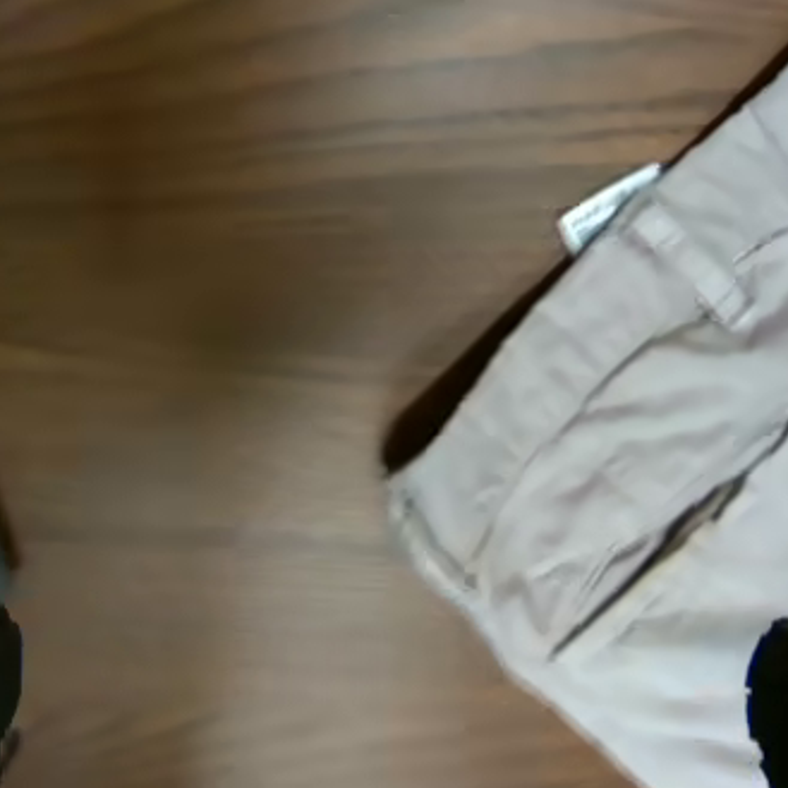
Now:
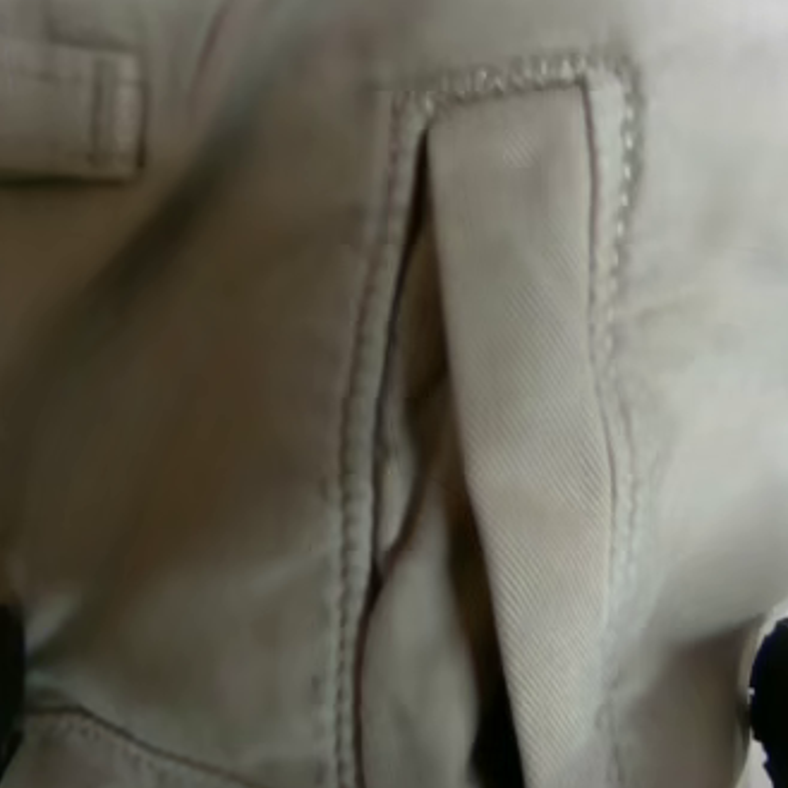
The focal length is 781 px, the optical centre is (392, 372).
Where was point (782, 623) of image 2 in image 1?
on the gripper
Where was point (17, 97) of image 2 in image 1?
out of view
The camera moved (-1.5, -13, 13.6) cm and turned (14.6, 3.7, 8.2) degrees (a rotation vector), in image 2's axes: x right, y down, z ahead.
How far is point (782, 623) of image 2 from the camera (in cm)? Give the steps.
Same point in image 1: it moves with the camera, so can't triangulate
Depth ≈ 9.2 cm
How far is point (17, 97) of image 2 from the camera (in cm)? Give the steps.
Same point in image 1: out of view, so can't triangulate
Depth ≈ 8.6 cm
